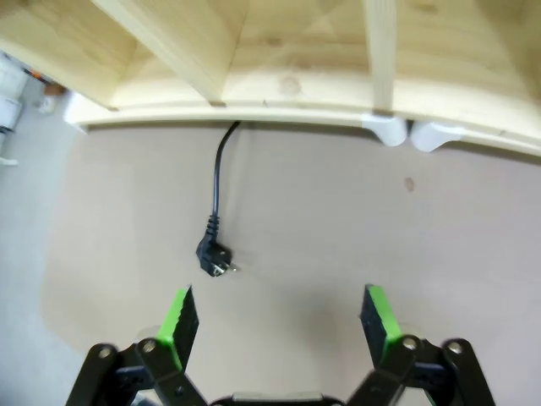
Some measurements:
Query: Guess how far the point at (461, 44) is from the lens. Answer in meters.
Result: It's roughly 0.244 m from the lens.
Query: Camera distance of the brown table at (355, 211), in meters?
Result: Around 0.322 m.
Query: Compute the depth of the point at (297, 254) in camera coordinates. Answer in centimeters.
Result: Roughly 33.4 cm from the viewpoint.
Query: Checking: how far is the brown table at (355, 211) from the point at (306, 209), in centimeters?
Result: 5.5 cm
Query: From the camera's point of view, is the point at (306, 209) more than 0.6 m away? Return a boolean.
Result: False
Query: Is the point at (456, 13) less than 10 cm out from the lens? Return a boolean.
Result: False
